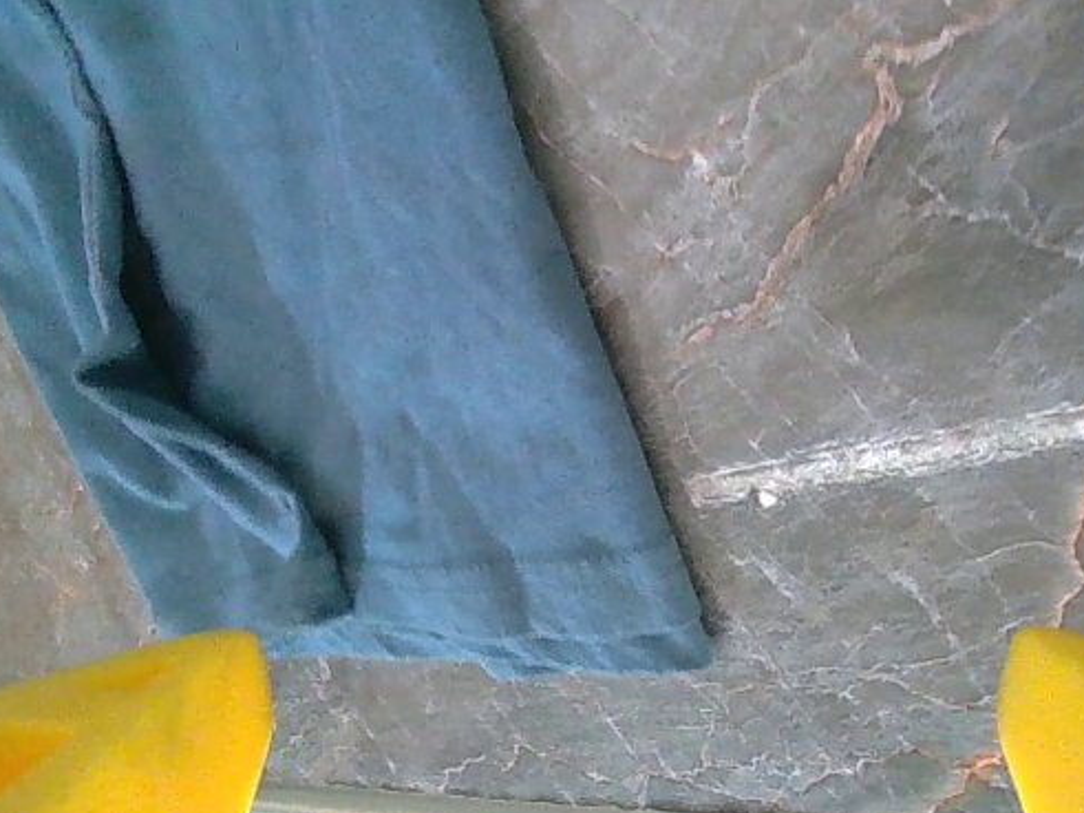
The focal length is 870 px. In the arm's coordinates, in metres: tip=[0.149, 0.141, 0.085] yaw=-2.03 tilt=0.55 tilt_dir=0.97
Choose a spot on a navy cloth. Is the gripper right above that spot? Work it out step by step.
Navy cloth: at (215, 120)
Spot straight below the gripper: (845, 417)
Offset right in the picture ~ -0.155 m
Offset up in the picture ~ 0.040 m
Picture right, in the arm's axes = (cos(yaw), sin(yaw)) = (cos(-2.03), sin(-2.03)) = (-0.443, -0.896)
Picture up, in the arm's axes = (-sin(yaw), cos(yaw)) = (0.896, -0.443)
Move = offset right * picture right + offset up * picture up = -0.155 * (-0.443, -0.896) + 0.040 * (0.896, -0.443) = (0.105, 0.121) m
Goal = tip + move = (0.149, 0.141) + (0.105, 0.121) = (0.254, 0.262) m
Distance to move = sqrt(0.105**2 + 0.121**2) = 0.160 m
Lined up (within 0.02 m)? 0.160 >= 0.02, so no
